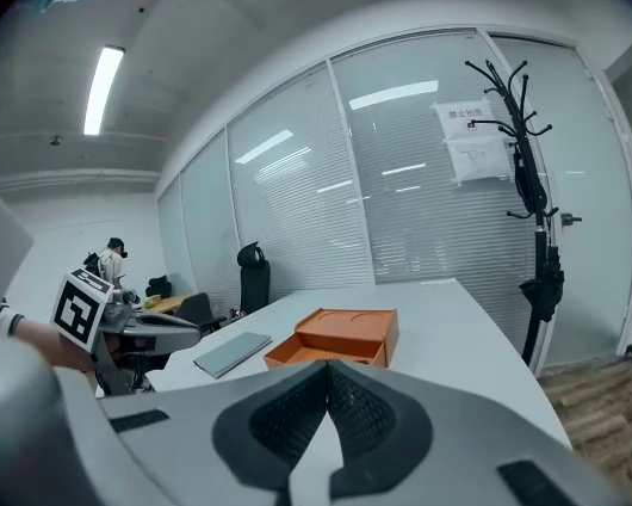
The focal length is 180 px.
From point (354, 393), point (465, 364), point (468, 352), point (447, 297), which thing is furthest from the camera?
point (447, 297)

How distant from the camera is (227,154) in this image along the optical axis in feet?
5.091

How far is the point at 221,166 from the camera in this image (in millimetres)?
1623

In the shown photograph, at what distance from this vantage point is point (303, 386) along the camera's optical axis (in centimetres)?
7.1

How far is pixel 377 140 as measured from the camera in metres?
0.952

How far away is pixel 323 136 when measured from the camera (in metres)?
1.101

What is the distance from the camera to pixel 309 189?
1.188 metres

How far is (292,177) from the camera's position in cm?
124.2

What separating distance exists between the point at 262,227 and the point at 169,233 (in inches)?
82.20

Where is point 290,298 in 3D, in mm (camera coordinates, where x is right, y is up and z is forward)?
(-161, -284, 1086)

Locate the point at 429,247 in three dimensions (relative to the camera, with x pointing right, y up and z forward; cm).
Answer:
(62.2, 3.9, 87.9)

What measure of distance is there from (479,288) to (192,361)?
1.352m

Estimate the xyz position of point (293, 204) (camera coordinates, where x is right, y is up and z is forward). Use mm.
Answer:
(-157, 343, 1260)

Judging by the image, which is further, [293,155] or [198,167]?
[198,167]

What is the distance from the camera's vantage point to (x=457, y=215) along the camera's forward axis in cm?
79.2

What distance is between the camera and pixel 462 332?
0.357m

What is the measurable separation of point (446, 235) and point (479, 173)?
15.27 inches

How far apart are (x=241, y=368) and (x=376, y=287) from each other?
0.804 m

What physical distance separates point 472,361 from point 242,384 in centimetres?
42.9

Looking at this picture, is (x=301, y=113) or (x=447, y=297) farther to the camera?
(x=301, y=113)

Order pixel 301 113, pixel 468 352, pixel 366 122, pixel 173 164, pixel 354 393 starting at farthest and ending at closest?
pixel 173 164
pixel 301 113
pixel 366 122
pixel 468 352
pixel 354 393

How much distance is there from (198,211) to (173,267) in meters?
1.283
